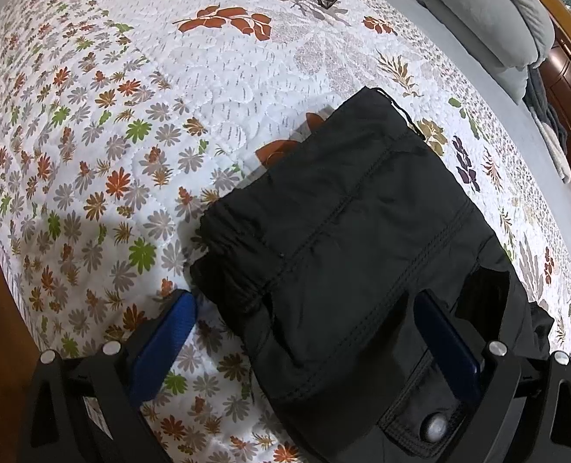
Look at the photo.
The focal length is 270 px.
**Question:** How far into the scene is the floral quilt at pixel (129, 108), counting from the camera?
**Answer:** 11.8cm.

**Question:** Work out how far the point at (499, 158) is from the camera's viewpoint.
**Answer:** 39.7cm.

**Question:** How far off is the point at (431, 141) from whoever took this picture?
**Answer:** 25.3cm.

